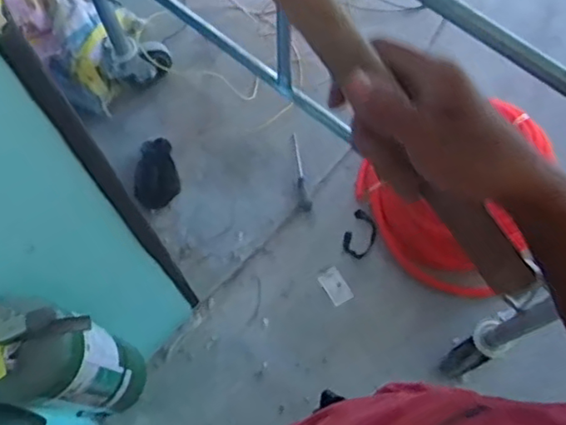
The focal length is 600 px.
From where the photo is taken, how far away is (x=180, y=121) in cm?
172.0

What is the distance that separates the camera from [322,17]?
0.33 metres

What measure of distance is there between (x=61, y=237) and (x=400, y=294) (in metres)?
0.82

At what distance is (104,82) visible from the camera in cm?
165.4

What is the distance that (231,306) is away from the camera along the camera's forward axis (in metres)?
1.50

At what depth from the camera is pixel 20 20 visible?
1652mm

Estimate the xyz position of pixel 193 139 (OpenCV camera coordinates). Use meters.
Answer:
(-0.255, -0.208, 1.721)

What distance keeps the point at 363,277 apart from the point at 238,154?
47.6 centimetres

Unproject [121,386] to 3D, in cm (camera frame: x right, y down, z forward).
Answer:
(-25.9, 27.9, 97.1)

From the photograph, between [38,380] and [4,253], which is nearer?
[38,380]

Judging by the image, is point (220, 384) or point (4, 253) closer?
point (4, 253)

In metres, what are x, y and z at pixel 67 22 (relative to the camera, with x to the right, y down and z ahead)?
(-0.593, -0.519, 1.656)

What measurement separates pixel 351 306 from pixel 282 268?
198 millimetres

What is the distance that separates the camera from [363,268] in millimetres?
1555

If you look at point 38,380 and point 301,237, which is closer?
point 38,380

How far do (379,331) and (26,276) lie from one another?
2.674 ft

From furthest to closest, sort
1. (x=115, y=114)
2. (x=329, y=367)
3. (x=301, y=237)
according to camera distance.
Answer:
(x=115, y=114) → (x=301, y=237) → (x=329, y=367)

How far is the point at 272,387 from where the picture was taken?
1.43 meters

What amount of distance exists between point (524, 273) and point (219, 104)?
56.33 inches

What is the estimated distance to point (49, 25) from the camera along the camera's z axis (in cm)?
165.8

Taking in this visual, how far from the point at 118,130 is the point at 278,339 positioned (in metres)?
0.77

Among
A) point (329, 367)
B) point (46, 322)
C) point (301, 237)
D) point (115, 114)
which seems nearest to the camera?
point (46, 322)

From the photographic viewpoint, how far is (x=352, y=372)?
1421mm
